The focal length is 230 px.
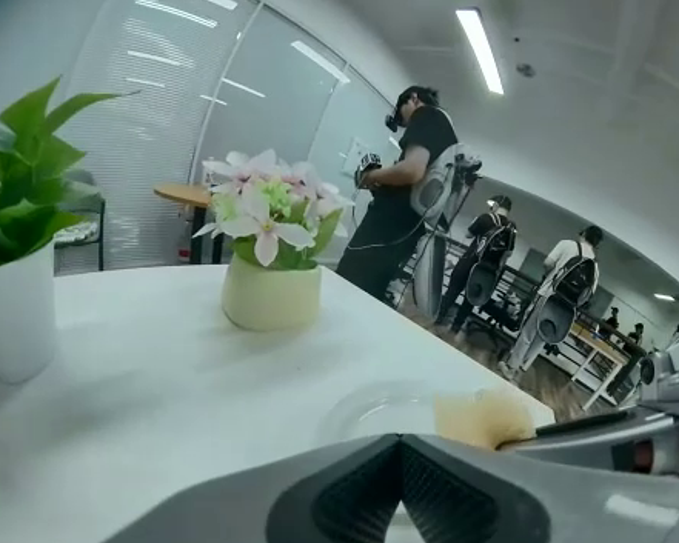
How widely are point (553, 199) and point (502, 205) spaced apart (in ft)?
3.81

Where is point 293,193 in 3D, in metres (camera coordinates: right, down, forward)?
(-0.046, -0.077, 0.234)

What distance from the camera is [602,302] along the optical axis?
207.0 cm

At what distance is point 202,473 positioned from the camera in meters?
0.11

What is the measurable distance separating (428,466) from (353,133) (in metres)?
3.06

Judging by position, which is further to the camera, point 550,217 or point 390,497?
point 550,217

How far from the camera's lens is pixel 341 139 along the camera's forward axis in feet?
8.39

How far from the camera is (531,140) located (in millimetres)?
2366

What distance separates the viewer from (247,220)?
0.648ft

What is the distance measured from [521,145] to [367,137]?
2.08 m

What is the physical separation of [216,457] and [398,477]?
0.12 metres

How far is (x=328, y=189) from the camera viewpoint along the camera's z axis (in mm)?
263

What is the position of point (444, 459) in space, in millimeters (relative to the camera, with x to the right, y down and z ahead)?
(35, 67, 60)

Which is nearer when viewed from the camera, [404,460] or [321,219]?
[404,460]

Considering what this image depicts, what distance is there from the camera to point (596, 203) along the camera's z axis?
6.098 ft

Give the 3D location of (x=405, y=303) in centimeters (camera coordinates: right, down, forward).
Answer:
(81.0, 38.9, 277.4)

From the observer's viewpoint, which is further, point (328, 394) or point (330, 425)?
point (328, 394)

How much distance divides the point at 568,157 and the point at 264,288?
12.337ft

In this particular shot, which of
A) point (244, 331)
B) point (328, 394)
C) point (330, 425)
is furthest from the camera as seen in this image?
point (244, 331)

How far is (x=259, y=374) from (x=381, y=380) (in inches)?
5.17

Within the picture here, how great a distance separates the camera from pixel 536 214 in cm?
264.2

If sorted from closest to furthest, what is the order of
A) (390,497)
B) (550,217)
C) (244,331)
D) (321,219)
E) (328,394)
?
1. (390,497)
2. (328,394)
3. (244,331)
4. (321,219)
5. (550,217)

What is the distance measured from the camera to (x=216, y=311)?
0.28 metres
